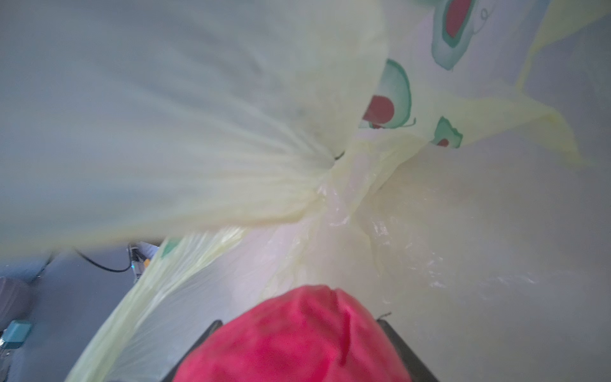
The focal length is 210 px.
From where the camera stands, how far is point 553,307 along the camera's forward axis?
0.493 ft

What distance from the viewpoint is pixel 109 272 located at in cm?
39.9

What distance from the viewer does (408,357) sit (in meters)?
0.064

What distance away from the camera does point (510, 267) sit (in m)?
0.168

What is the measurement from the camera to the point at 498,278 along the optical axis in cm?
16.9

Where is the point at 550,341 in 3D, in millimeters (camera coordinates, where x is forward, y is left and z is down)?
(145, -169, 88)

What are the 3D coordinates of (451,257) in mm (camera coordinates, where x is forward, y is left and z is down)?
(188, -131, 46)

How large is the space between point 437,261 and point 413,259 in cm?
1.9

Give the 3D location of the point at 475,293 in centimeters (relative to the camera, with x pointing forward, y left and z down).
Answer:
(17.1, -14.0, 6.8)

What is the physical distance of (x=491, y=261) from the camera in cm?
17.5

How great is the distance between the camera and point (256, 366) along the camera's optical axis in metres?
0.057

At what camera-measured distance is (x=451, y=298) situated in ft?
0.579

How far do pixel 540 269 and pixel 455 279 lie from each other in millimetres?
56

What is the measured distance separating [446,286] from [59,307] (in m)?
0.674

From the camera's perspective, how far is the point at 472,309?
168 mm
